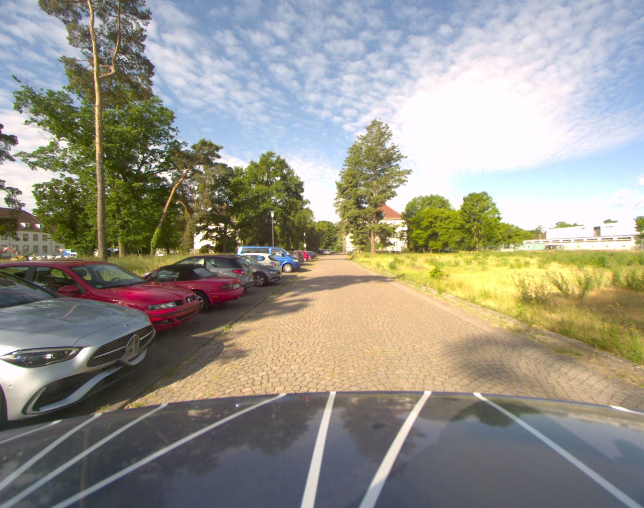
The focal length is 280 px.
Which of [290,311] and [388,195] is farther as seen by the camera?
[388,195]

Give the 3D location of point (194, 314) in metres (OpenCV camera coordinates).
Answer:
(-2.57, 1.23, 5.86)

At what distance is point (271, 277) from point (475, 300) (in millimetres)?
8244

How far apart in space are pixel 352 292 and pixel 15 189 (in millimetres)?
54303

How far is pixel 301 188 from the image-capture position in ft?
232

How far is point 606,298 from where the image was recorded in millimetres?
7719

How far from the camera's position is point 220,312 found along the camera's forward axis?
8.02 m

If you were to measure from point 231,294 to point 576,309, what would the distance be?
9.05 meters

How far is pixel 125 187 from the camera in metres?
38.3

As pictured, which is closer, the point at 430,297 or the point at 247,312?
the point at 247,312

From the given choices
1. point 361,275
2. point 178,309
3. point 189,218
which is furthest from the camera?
point 189,218

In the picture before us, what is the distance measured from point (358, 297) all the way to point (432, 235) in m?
64.1

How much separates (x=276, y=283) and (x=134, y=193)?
43.1 m

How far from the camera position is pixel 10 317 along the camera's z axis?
3.51 metres

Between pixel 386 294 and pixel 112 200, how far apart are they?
143 ft

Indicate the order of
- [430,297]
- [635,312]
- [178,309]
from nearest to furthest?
[178,309], [635,312], [430,297]

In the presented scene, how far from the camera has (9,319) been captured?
3.48 m

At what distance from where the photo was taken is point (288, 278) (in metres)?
17.2

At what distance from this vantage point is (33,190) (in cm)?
5701

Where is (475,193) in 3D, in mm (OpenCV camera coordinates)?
(27562, -10770, 48843)

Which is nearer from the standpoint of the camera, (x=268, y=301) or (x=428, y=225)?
(x=268, y=301)

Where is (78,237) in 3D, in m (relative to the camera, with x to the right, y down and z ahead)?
(-49.03, -3.32, 59.09)

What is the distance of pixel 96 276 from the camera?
5.67 m
